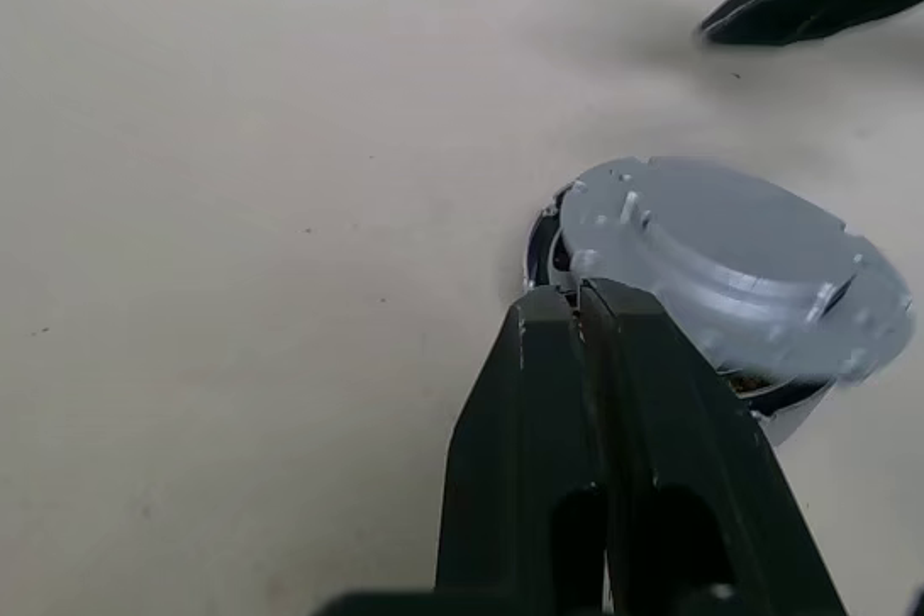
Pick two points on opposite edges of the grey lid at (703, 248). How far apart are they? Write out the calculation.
Physical size: about 7.3 cm
Edges: (588, 171), (881, 367)
Size in pixels = sqrt((881 - 588)^2 + (367 - 171)^2) = 353 px
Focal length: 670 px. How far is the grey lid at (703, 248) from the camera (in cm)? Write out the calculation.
Distance = focal length * physical size / size in pixels = 670 * 7.3 / 353 = 13.9 cm
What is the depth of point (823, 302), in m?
0.13
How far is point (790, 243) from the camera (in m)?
0.14
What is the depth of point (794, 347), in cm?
12.6
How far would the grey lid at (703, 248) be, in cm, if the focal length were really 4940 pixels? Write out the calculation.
Distance = focal length * physical size / size in pixels = 4940 * 7.3 / 353 = 102.2 cm
